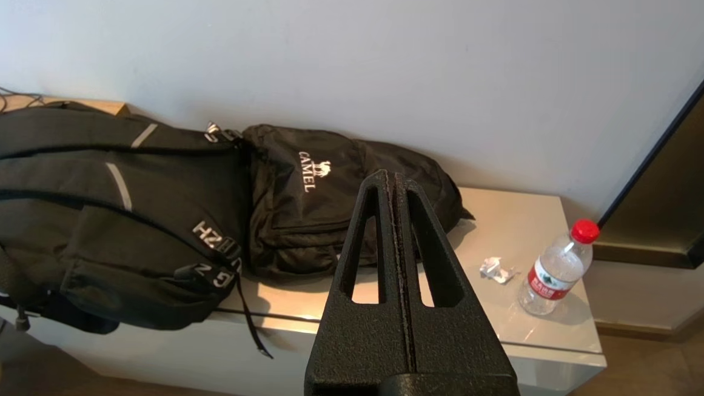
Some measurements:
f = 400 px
Input: What's the extra depth of the table at column 515, row 217 beyond the larger black backpack at column 90, row 217? Round it. Tell me briefly.
Output: Close to 27 cm.
Input: How far does the camera sit from the surface at column 508, row 312? Round it. Answer in a sentence.
Output: The surface at column 508, row 312 sits about 65 cm away.
Input: How much distance separates the camera from the surface at column 16, row 283? Round it. Answer in a sentence.
Output: Its depth is about 47 cm.
Input: What is the distance between the table at column 515, row 217 and the surface at column 703, row 315, measured point to point? Round it. Tell me briefly.
Output: roughly 79 cm
